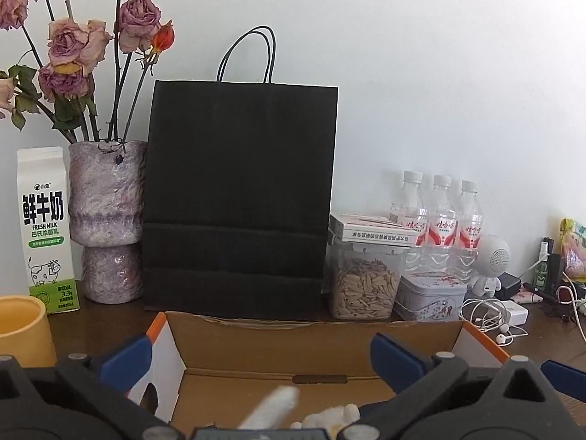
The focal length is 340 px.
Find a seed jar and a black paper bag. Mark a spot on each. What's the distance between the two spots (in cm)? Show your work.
Seed jar: at (364, 283), depth ≈ 47.0 cm
Black paper bag: at (241, 196), depth ≈ 44.7 cm
Difference across the image ≈ 20.8 cm
Depth difference = 47.0 - 44.7 = 2.3 cm
Distance = sqrt(difference across the image^2 + depth difference^2) = sqrt(20.8^2 + 2.3^2) = 20.9 cm
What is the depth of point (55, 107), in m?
0.391
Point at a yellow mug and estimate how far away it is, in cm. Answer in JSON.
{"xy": [5, 334], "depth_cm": 22.7}
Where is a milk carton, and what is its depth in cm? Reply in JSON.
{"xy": [45, 228], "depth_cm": 39.3}
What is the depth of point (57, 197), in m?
0.394
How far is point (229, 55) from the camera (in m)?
0.489
